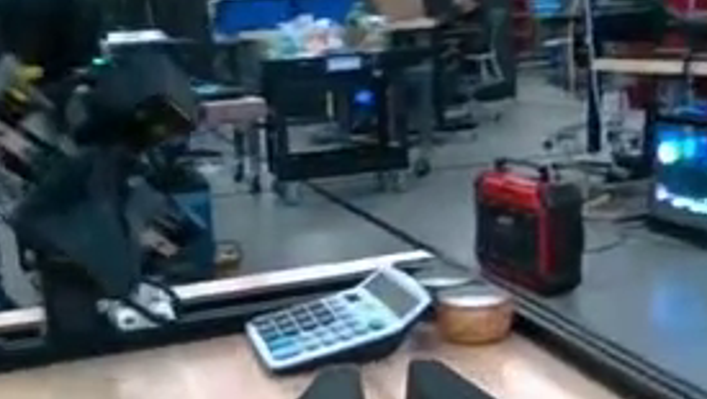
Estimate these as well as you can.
Give me the depth of the spot at [104, 37]. Tell me briefly.
=> 502mm or so.
For this image, determine the depth of the spot at [52, 47]. Tell me briefly.
=> The spot at [52, 47] sits about 483mm away.
At what distance from the camera does the spot at [698, 351] appear? Tell me briefly.
=> Approximately 2371mm.
Which sits closer to the camera, the spot at [358, 57] or the spot at [674, 111], in this frame? Tell me briefly.
=> Should be the spot at [674, 111].
What is the depth value of the spot at [14, 122]? Tell me briefly.
=> Close to 456mm.
